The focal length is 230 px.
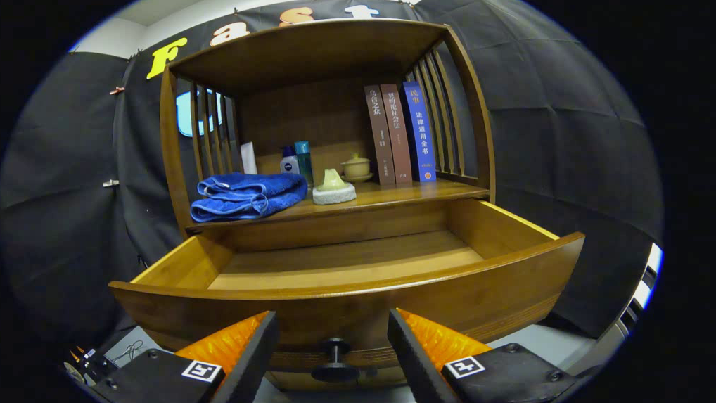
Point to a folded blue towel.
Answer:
(250, 196)

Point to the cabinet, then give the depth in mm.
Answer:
[328, 135], 647 mm

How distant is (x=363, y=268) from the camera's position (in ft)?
1.22

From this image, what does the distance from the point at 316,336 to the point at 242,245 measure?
1.282ft

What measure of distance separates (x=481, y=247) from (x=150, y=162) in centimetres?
142.6

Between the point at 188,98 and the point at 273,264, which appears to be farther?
the point at 188,98

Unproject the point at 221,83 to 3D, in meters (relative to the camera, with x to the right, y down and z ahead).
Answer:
(-0.333, -0.365, 0.442)

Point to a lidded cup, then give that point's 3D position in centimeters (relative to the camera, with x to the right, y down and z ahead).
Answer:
[357,167], at (0.0, -9.8, 57.4)

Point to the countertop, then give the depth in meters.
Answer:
(384,198), 0.375 meters

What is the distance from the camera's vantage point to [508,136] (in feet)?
2.50

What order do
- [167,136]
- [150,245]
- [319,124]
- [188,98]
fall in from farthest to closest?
[150,245] → [188,98] → [319,124] → [167,136]

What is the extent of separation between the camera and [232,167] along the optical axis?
0.54m

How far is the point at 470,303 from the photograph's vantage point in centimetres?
14.5

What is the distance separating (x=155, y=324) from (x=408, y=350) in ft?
0.80

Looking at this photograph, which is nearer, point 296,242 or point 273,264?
point 273,264

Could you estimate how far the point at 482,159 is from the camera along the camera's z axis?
0.34m

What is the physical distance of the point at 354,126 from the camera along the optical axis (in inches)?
25.39

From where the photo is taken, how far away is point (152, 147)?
2.671 feet

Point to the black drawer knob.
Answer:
[334,361]

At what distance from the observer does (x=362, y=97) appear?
62.6 centimetres

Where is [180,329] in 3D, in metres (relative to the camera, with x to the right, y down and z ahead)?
(-0.163, 0.134, 0.132)

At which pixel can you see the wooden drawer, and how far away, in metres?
[371,290], 0.137 metres

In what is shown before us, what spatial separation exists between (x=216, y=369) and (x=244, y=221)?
306mm
